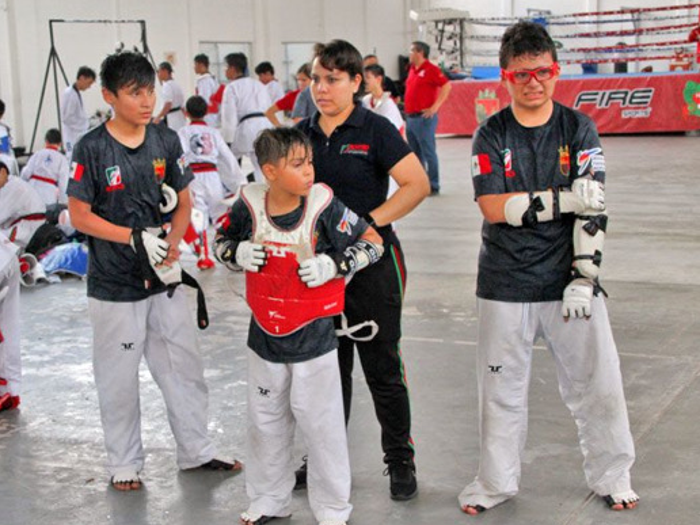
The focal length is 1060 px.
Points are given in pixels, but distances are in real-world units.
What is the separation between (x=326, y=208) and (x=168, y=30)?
21.2 meters

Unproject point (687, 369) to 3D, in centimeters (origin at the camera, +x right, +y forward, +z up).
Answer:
(188, 596, -60)

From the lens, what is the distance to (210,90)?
55.9ft

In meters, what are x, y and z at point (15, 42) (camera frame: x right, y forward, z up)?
(-6.54, 20.52, 4.30)

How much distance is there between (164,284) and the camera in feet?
14.5

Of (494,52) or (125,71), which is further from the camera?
(494,52)

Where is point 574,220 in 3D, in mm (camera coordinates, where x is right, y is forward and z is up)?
(835, 3957, 156)

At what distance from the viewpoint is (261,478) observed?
4.03 metres

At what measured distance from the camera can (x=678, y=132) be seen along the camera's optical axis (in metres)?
22.1

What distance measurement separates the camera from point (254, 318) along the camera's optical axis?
397cm

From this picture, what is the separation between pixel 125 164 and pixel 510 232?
64.2 inches

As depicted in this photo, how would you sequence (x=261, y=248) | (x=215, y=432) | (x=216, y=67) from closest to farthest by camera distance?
(x=261, y=248), (x=215, y=432), (x=216, y=67)

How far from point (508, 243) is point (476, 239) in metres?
6.71

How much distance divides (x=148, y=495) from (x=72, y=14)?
19.0m

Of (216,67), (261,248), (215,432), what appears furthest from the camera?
(216,67)

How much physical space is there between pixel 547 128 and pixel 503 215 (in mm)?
365

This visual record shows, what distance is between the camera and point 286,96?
13572 mm

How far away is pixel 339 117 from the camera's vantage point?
13.6 feet

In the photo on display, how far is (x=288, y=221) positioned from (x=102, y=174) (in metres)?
0.98

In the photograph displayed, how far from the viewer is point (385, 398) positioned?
4204 mm

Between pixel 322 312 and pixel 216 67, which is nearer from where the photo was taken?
pixel 322 312

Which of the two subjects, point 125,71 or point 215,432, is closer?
point 125,71

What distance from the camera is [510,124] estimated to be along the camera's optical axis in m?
3.97
